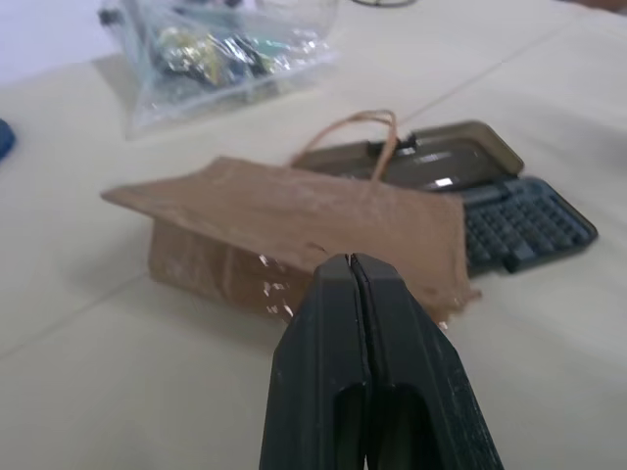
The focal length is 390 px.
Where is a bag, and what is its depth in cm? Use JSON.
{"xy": [231, 237], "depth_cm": 20.6}
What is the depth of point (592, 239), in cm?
28.2
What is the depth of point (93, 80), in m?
0.470
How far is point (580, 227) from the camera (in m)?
0.287
